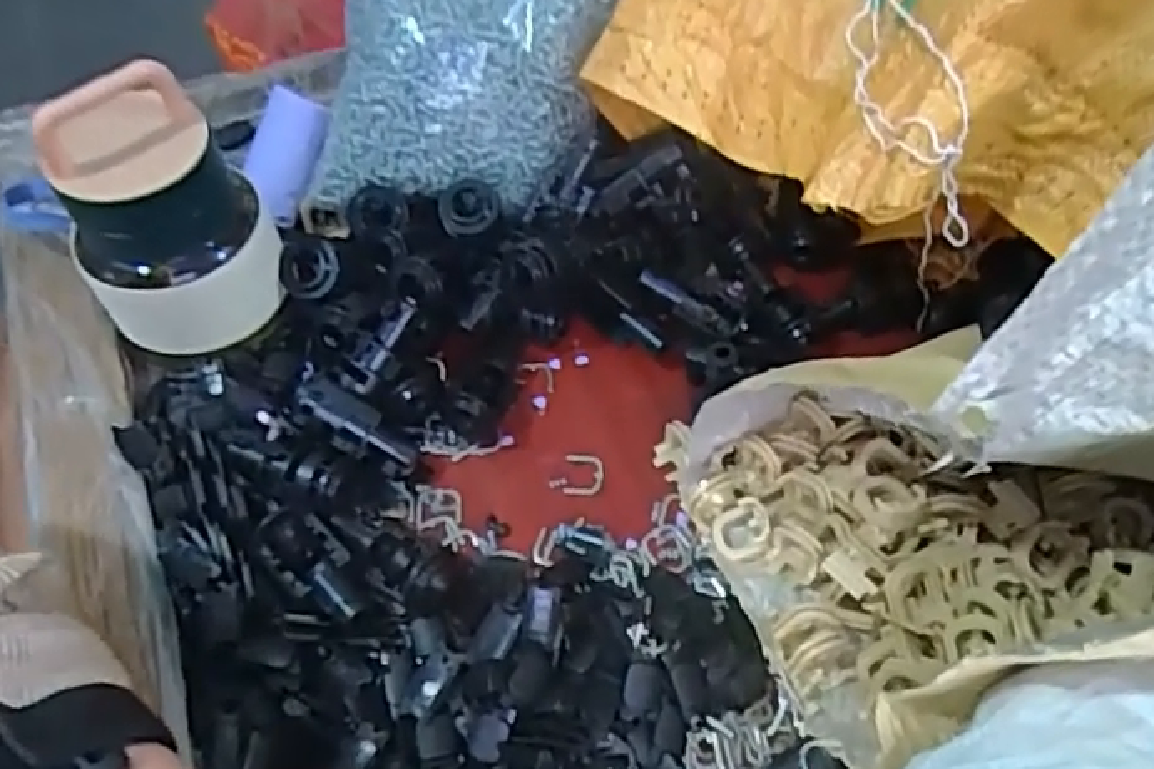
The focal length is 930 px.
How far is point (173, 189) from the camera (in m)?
0.34
